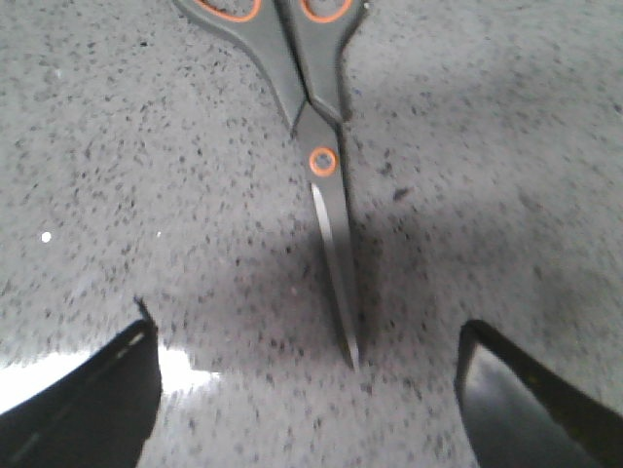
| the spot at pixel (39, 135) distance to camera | 19.0 cm. |
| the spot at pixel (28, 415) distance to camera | 7.4 cm. |
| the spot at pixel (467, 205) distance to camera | 20.2 cm. |
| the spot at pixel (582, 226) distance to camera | 20.5 cm. |
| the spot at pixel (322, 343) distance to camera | 19.4 cm. |
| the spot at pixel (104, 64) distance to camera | 19.5 cm. |
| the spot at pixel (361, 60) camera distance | 20.4 cm. |
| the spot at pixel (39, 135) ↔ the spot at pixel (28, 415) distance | 14.8 cm. |
